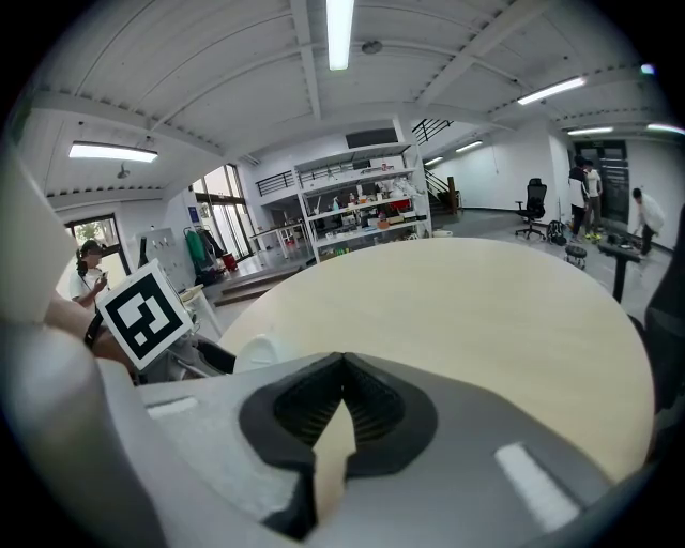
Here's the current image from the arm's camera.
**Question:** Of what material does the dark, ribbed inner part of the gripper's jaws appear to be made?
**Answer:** Rubber or flexible plastic

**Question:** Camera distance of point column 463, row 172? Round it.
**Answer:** 4.4 meters

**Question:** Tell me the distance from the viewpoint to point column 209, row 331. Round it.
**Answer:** 2.3 meters

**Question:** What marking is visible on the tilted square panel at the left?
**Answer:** It bears a black-and-white geometric pattern resembling a fiducial marker.

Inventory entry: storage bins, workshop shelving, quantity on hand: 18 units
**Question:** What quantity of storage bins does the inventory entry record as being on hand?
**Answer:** The inventory entry records 18 units on hand.

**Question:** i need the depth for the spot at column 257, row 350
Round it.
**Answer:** 0.2 meters

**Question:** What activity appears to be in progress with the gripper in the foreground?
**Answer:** Positioning a gripper over a table

